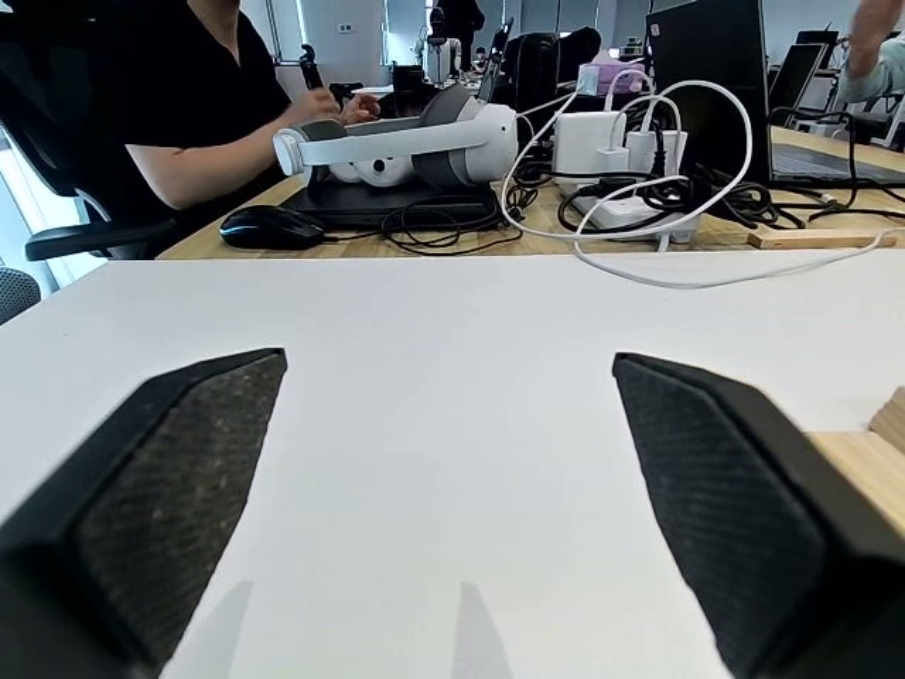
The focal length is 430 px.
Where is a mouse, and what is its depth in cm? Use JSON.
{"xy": [273, 225], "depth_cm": 46.7}
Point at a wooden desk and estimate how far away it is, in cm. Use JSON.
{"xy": [536, 241], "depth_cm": 46.3}
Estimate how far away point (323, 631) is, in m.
0.143
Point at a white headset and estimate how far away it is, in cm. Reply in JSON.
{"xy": [403, 146], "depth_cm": 50.5}
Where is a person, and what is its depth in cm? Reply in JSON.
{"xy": [156, 98], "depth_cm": 74.2}
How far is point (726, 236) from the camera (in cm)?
46.1
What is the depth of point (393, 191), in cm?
55.7
